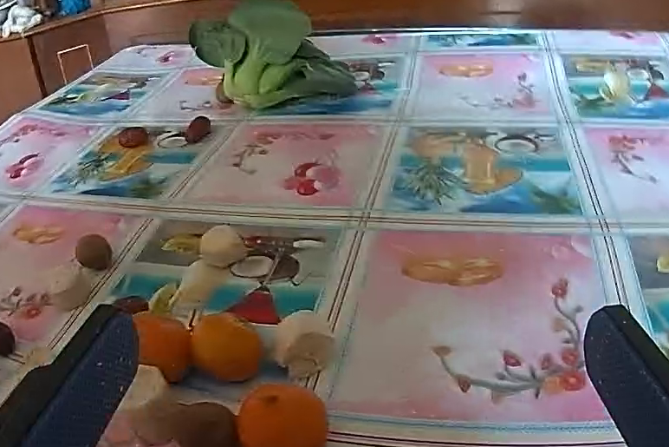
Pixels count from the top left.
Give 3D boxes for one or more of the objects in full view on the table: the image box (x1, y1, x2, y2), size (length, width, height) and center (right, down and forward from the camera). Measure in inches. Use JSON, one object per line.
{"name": "orange fruit", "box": [191, 312, 263, 382], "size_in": [1.2, 0.8, 1.1], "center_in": [-1.8, 2.3, 8.9]}

